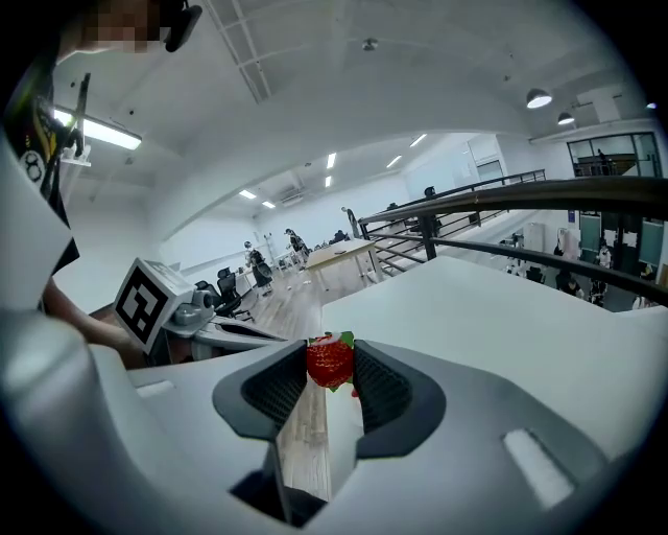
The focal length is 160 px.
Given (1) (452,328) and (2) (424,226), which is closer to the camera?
(1) (452,328)

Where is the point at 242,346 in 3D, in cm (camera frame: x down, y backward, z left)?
(8.1, -13.2, 8.8)

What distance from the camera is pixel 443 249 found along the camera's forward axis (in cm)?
242.8

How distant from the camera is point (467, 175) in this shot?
11.192 feet

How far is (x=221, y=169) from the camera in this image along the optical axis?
1942 millimetres

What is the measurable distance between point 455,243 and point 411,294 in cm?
45.5

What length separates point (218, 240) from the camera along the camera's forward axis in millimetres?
4137

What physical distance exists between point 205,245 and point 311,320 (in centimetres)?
368.4

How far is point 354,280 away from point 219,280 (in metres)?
2.569

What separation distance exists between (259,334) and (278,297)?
3.703m

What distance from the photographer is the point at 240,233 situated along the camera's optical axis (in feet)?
15.758

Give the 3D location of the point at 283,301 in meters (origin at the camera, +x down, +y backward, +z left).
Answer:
(0.793, -3.199, 1.034)

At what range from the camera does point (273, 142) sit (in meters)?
1.936

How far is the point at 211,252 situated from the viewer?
3734 mm

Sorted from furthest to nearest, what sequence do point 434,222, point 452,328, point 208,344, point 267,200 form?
point 267,200 > point 434,222 > point 452,328 > point 208,344

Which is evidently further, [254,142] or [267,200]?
[267,200]

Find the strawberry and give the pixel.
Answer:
(331, 363)

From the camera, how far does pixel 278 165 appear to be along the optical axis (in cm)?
205.3
